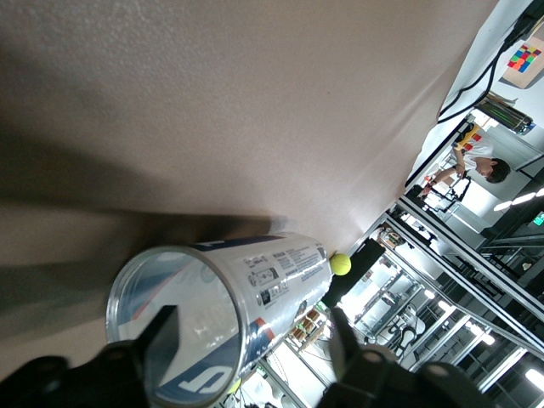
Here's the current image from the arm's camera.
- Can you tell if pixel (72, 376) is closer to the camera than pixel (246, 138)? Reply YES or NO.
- YES
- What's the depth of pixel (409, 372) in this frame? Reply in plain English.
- Maybe 0.113 m.
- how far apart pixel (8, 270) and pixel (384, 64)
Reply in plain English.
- They're about 0.242 m apart.
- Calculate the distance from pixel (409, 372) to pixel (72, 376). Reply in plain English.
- That's roughly 0.112 m.
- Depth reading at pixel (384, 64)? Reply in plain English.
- 0.233 m.
